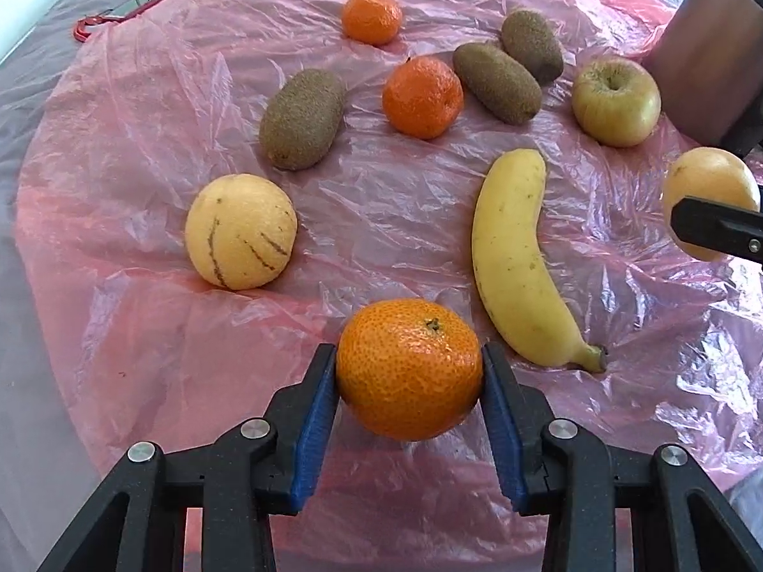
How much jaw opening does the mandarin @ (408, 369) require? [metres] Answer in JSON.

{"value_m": 0.041}

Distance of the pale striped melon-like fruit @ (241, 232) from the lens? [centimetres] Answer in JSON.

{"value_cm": 14.9}

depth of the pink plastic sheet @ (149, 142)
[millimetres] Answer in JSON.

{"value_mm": 186}

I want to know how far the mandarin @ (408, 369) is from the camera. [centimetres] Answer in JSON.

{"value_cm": 9.7}

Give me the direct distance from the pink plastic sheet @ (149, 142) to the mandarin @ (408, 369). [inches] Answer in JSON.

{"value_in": 7.8}

